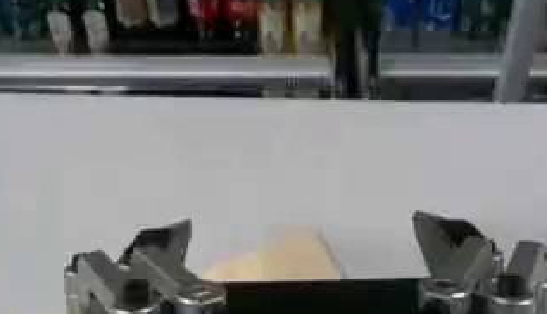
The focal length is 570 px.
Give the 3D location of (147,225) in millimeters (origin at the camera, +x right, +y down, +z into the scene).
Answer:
(-61, 33, 284)

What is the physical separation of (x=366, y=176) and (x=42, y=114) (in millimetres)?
204

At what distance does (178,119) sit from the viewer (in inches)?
13.74

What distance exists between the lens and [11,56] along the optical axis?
3.821 feet

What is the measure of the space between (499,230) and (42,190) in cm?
23.3

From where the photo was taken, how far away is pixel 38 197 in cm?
30.0

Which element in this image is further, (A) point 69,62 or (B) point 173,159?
(A) point 69,62

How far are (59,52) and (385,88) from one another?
2.231 ft

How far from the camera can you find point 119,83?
45.26 inches

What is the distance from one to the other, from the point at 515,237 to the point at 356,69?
2.781 feet

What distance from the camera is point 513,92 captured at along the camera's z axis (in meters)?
0.964

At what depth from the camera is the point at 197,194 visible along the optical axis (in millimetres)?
299

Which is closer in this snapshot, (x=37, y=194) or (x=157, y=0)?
(x=37, y=194)

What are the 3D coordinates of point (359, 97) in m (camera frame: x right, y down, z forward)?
(0.171, -0.118, 1.123)

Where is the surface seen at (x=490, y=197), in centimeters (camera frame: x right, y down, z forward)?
(11.2, 2.1, 29.3)

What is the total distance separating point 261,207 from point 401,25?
90.5 centimetres

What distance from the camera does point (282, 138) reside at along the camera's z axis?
33.3 cm

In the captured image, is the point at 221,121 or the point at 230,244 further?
the point at 221,121

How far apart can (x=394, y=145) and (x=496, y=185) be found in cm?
5.9

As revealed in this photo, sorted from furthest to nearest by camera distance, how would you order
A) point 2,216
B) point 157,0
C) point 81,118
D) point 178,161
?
point 157,0
point 81,118
point 178,161
point 2,216

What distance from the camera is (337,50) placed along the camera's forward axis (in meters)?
1.086

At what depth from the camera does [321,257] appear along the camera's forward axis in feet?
0.869

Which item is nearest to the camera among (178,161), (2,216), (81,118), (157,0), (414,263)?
(414,263)
